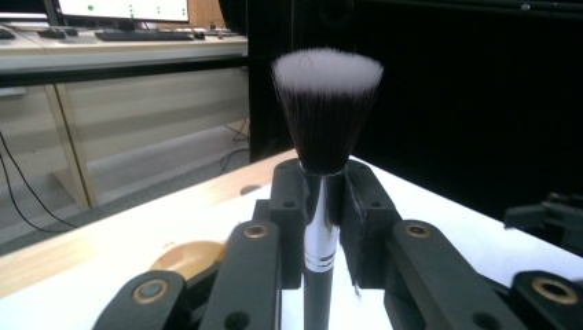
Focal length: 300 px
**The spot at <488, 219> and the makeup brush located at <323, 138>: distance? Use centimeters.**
about 54.8 centimeters

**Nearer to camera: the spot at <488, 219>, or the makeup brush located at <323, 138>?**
the makeup brush located at <323, 138>

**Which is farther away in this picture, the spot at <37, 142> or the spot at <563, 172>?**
the spot at <37, 142>

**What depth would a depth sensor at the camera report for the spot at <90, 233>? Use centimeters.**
about 42.4 centimeters

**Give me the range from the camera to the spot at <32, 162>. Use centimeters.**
about 116.8 centimeters

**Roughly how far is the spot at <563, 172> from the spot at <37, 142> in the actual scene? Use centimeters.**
about 179.4 centimeters

